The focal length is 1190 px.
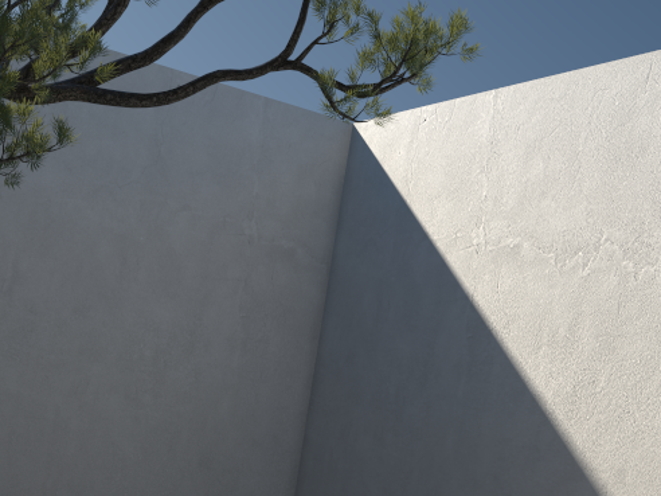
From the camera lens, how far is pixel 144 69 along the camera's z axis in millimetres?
6519

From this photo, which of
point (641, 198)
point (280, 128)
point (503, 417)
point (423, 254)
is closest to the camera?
point (641, 198)

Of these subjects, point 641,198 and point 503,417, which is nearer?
point 641,198

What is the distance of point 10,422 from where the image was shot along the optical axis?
19.7ft

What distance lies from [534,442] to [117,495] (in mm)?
2291

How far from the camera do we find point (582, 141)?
18.5 ft

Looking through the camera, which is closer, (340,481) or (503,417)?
(503,417)

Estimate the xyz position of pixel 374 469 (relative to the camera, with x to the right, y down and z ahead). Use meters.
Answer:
(0.24, 1.19, 6.36)

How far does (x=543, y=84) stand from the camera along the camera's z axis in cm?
594

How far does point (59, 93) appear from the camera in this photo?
8.40ft

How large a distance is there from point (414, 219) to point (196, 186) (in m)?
1.21

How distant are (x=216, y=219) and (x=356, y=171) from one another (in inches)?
36.4

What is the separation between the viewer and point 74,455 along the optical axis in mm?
6187

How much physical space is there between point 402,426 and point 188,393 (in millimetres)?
1220

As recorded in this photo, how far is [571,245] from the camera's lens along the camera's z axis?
18.2 feet

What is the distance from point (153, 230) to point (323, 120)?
4.24 feet

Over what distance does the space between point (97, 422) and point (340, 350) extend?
58.2 inches

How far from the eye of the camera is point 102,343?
6308 millimetres

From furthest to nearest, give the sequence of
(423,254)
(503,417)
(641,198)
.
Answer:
(423,254) > (503,417) > (641,198)

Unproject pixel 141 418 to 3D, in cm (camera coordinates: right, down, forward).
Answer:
(-103, 93, 641)

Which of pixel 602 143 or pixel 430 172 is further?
pixel 430 172

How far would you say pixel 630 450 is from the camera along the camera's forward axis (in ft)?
16.3

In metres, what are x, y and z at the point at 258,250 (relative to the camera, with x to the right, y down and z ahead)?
(-0.41, 0.01, 6.87)
